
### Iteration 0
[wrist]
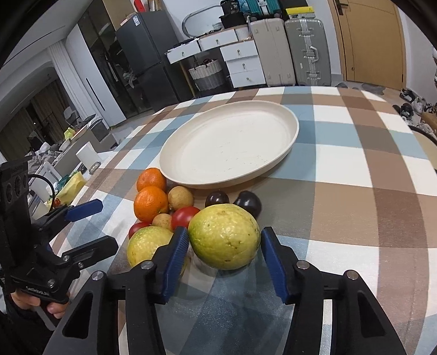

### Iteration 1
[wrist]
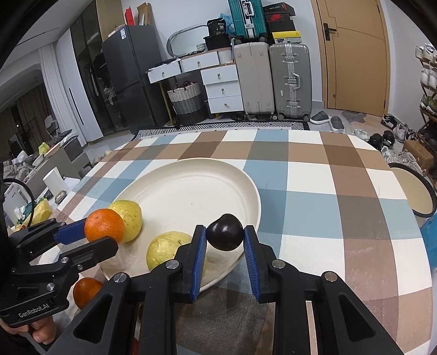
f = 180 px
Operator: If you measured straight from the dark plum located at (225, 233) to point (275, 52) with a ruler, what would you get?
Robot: Approx. 1716mm.
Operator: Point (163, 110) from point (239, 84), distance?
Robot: Approx. 1166mm.
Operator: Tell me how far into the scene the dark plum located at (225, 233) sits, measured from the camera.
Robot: Approx. 112mm.
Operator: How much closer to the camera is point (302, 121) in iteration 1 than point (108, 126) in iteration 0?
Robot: 1903mm.
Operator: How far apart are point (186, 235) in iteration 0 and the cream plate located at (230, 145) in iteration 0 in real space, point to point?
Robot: Approx. 162mm.
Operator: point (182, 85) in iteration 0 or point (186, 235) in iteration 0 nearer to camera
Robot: Point (186, 235) in iteration 0.
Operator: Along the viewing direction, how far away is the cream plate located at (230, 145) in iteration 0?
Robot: Approx. 245mm.
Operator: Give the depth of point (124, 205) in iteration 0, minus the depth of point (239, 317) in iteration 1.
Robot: 134mm.
